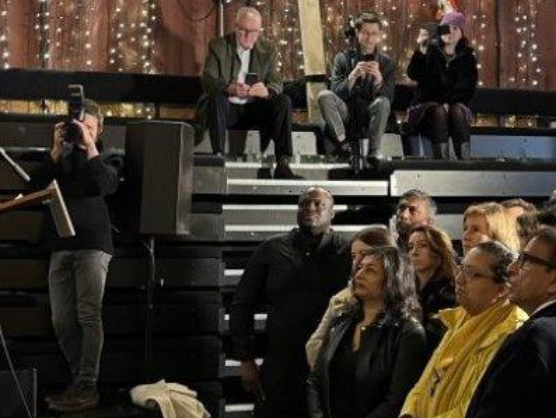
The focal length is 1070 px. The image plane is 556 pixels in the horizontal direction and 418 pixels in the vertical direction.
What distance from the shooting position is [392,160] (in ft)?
26.9

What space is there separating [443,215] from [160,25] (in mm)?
4261

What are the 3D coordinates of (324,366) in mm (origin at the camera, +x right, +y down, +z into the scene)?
(195, 658, 4516)

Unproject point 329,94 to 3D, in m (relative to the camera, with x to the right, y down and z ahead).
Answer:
(0.43, -0.94, 8.78)

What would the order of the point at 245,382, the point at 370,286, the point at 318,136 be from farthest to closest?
the point at 318,136, the point at 245,382, the point at 370,286

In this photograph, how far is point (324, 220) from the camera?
588 centimetres

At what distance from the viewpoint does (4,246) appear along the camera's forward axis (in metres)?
7.08

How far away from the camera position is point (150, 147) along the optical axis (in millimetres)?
6542

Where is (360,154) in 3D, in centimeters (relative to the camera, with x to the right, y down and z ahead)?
(67, -44, 861)

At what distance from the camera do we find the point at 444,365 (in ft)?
11.3

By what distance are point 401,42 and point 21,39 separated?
4024 mm

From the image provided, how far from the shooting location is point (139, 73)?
10580 millimetres

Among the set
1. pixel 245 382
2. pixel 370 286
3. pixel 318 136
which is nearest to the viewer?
pixel 370 286

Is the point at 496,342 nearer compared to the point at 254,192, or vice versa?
the point at 496,342

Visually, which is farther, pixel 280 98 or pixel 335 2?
pixel 335 2

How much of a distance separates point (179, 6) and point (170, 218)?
4.94 m

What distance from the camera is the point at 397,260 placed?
4.34 metres

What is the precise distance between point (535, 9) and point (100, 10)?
493 centimetres

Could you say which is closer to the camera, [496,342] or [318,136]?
[496,342]

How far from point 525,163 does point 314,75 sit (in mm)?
2536

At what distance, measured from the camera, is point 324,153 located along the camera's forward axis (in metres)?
10.1

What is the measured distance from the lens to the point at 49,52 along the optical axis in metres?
10.7

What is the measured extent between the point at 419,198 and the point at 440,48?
9.95ft
